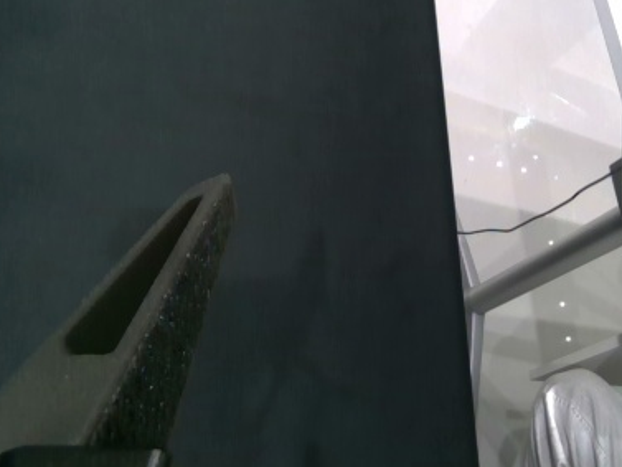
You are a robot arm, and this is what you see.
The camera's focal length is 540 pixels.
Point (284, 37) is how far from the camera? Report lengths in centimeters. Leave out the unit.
48.5
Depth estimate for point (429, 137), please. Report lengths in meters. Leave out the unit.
0.496
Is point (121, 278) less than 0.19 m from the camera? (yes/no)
yes
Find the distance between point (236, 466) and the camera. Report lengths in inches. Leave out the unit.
13.3
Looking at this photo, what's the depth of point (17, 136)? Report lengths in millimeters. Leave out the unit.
375
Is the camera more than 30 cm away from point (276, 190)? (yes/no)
yes
